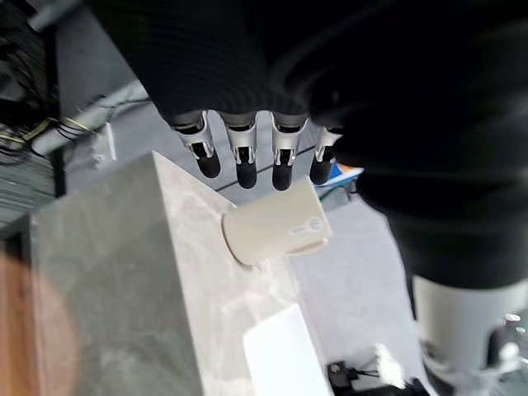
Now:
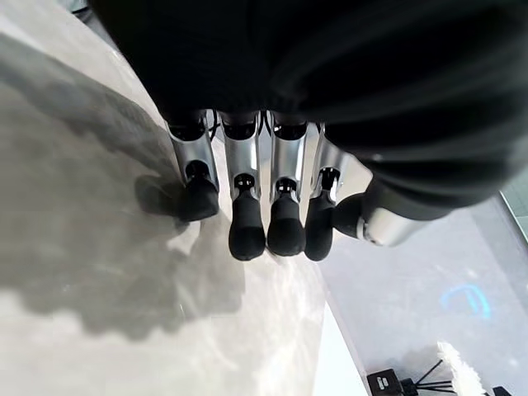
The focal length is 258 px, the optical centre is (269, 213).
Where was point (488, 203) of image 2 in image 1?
hidden
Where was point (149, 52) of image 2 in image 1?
on the gripper
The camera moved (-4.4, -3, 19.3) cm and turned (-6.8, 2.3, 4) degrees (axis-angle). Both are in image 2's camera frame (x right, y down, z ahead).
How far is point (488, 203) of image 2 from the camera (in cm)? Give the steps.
In image 1: hidden, so can't triangulate
Estimated depth ≈ 42.5 cm
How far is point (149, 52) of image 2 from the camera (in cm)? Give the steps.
In image 1: it moves with the camera, so can't triangulate
Estimated depth ≈ 6.2 cm
